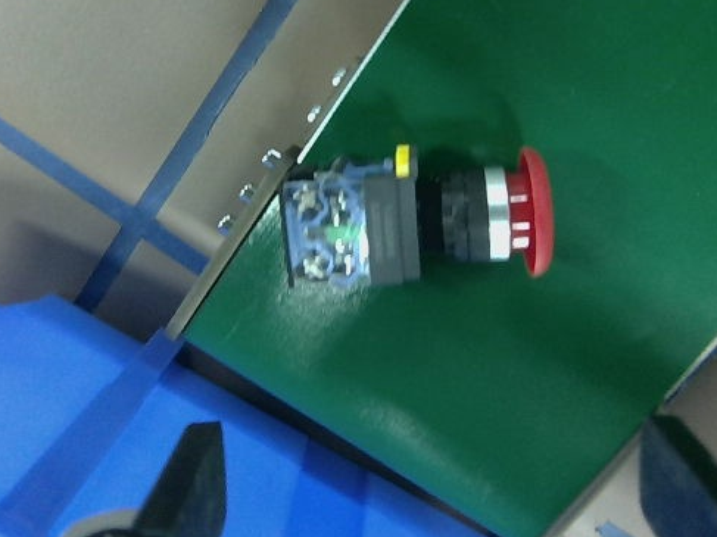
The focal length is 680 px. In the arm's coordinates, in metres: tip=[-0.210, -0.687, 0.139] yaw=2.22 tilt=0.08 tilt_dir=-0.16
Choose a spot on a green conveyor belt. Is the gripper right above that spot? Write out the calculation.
Green conveyor belt: at (626, 15)
Spot straight below the gripper: (424, 324)
Gap right in the image ≈ 0.063 m
Gap up in the image ≈ 0.101 m
Image right, in the arm's axes = (cos(yaw), sin(yaw)) = (cos(2.22), sin(2.22)) = (-0.605, 0.797)
Image up, in the arm's axes = (-sin(yaw), cos(yaw)) = (-0.797, -0.605)
Move = gap right × image right + gap up × image up = 0.063 × (-0.605, 0.797) + 0.101 × (-0.797, -0.605) = (-0.119, -0.011) m
New position = tip + move = (-0.210, -0.687) + (-0.119, -0.011) = (-0.329, -0.698) m
Length of the move = √((-0.119)² + (-0.011)²) = 0.120 m
Lined up (within 0.02 m)? 0.120 ≥ 0.02, so no
